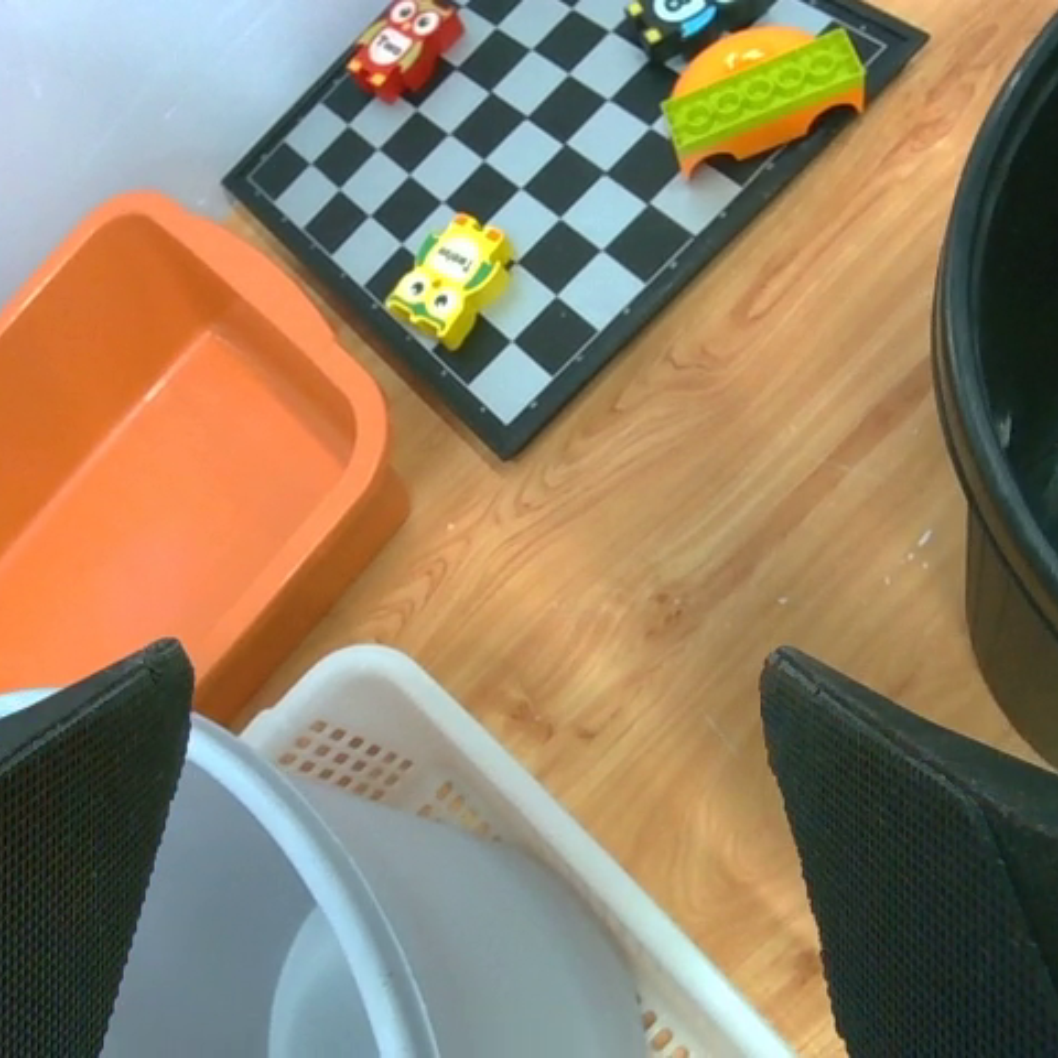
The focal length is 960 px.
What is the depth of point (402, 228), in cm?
58.5
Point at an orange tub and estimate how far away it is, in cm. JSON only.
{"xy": [133, 486], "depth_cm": 62.4}
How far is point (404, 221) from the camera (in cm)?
58.7
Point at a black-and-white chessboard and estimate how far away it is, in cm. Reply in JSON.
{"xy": [521, 144], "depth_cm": 57.1}
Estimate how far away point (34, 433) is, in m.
0.61
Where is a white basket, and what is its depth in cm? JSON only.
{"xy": [366, 728], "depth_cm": 44.5}
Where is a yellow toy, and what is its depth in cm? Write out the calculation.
Location: (450, 285)
Edges: (423, 329), (488, 227)
Size in the image = √((488 - 423)² + (329 - 227)²) = 121 px
True size ≈ 6.9 cm
Distance from the camera = focal length · true size / size in the image = 960 · 6.9 / 121 = 54.7 cm
